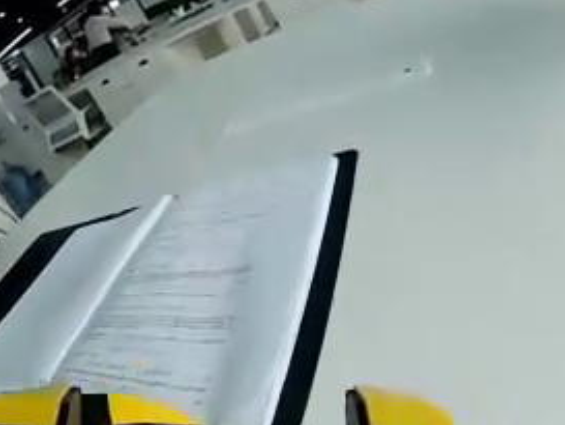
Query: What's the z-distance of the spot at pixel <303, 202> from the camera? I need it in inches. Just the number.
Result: 13.6
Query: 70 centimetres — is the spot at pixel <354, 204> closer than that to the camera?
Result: yes
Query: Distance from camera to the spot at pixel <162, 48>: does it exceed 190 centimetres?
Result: yes
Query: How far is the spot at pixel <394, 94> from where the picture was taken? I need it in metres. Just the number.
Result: 0.454
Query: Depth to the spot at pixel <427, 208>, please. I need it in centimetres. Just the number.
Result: 28.4
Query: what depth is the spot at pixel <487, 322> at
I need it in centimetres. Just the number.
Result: 19.5
